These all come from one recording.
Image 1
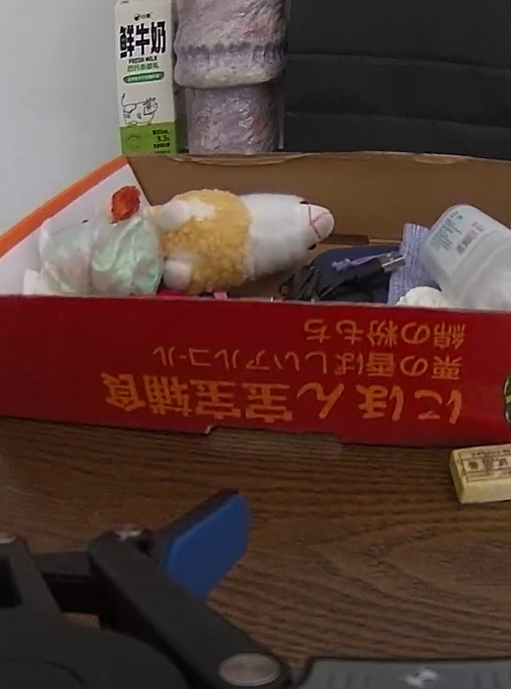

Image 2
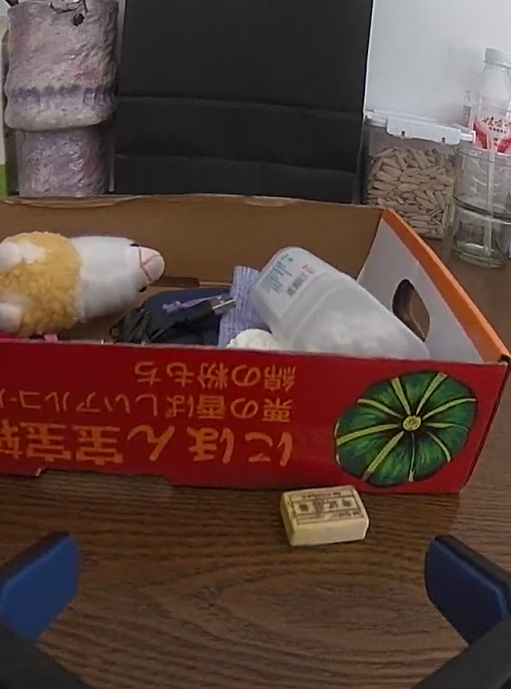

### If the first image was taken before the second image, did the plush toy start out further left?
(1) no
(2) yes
(1) no

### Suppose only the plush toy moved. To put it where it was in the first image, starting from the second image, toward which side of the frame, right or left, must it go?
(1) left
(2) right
(2) right

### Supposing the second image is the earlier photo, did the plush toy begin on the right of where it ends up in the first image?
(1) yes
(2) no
(2) no

